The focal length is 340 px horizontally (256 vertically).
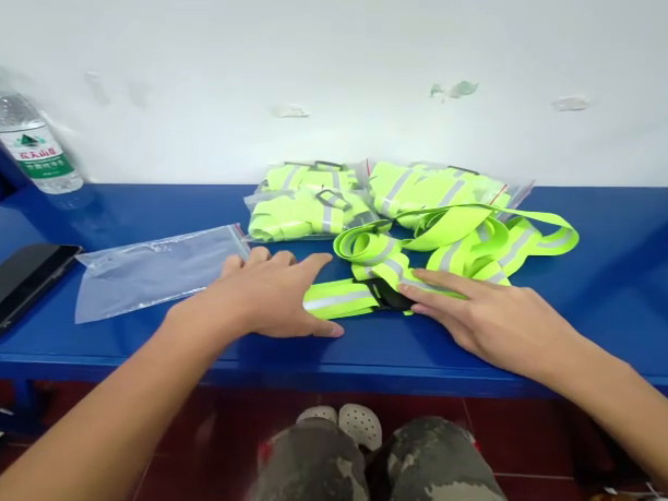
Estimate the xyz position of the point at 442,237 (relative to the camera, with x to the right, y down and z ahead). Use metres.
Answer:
(0.117, -0.019, 0.378)

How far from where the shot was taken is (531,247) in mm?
395

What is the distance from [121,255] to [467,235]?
38.7 cm

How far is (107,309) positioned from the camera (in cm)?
31.9

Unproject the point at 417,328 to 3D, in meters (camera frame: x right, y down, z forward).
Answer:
(0.076, 0.094, 0.316)

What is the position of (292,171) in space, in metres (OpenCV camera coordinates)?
(-0.063, -0.156, 0.509)

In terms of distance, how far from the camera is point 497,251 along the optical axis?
1.245ft

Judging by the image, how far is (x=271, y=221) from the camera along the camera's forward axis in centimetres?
39.6

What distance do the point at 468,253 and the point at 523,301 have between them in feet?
0.318

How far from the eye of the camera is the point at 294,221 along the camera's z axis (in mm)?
396

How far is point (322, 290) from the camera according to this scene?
339mm

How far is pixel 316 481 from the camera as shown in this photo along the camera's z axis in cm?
38.2

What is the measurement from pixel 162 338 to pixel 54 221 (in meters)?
0.584

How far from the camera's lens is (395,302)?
1.076ft

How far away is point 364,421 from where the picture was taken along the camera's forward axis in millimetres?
878
